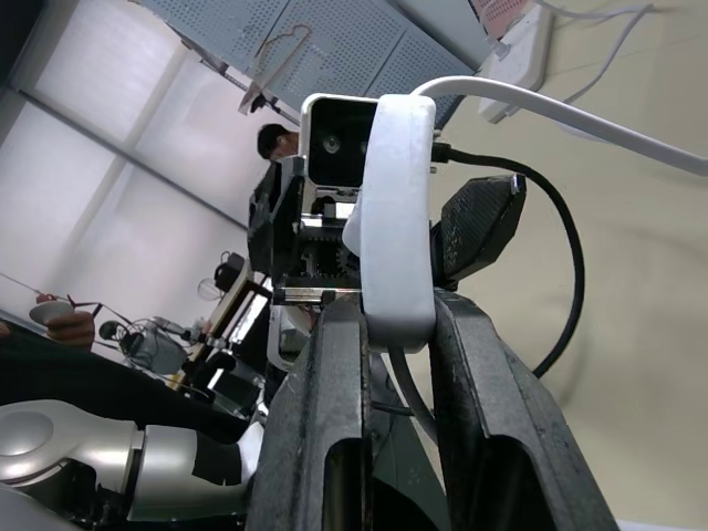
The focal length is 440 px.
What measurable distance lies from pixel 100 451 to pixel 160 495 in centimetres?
5.1

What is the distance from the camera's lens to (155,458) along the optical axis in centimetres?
30.8

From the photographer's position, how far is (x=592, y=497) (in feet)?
0.185

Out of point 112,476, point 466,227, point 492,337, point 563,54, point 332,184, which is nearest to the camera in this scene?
point 492,337

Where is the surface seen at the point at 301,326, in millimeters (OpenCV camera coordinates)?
(-32, 42, 297)

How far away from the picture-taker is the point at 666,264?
10.00 inches

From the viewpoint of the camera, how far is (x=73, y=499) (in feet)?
0.946

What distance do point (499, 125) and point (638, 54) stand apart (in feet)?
0.773

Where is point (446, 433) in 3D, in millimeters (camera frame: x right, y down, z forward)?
(17, 29, 75)

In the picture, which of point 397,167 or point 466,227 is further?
point 466,227

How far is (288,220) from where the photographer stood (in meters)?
0.185

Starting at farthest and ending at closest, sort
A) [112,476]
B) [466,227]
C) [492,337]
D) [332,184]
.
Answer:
[112,476], [332,184], [466,227], [492,337]

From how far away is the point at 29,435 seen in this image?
286mm

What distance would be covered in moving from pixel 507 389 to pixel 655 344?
0.225 metres

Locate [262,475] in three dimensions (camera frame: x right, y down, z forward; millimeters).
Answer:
(-12, 29, 59)

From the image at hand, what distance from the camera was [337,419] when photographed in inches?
2.37

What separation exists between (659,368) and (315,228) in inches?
7.72

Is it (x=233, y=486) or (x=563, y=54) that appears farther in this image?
(x=563, y=54)

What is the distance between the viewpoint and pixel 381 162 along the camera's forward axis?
3.88 inches

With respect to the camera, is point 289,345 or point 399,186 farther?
point 289,345

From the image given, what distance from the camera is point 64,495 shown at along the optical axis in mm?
284

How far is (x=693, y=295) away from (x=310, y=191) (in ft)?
0.691

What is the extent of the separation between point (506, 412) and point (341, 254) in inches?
5.29
